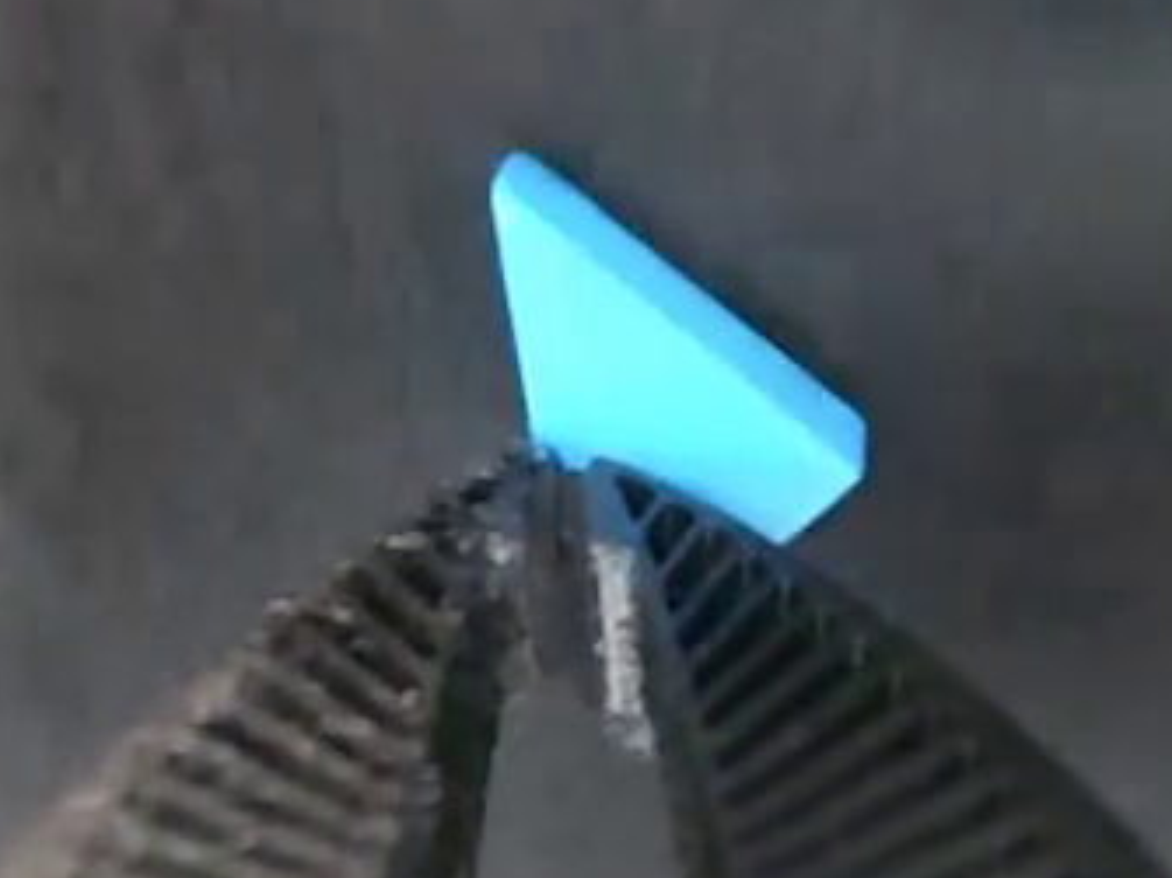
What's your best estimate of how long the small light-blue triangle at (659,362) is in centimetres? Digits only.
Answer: 3.2
